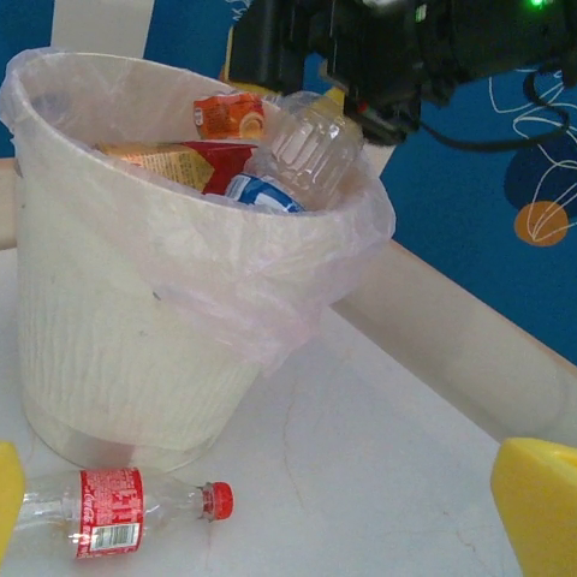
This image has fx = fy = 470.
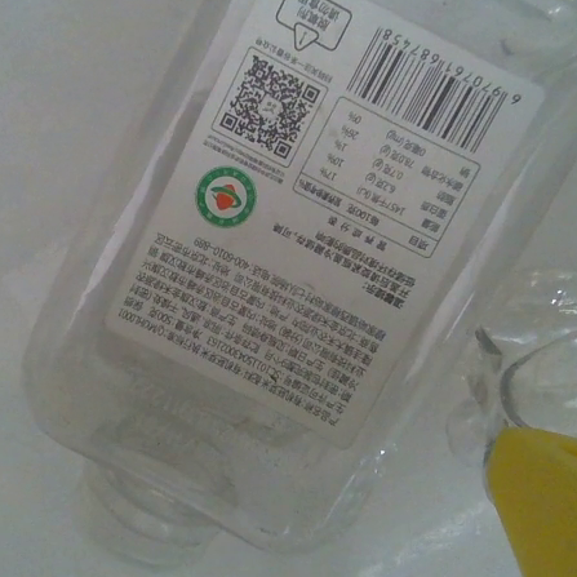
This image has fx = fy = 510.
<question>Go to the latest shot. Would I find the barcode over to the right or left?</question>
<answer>right</answer>
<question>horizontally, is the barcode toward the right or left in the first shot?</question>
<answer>left</answer>
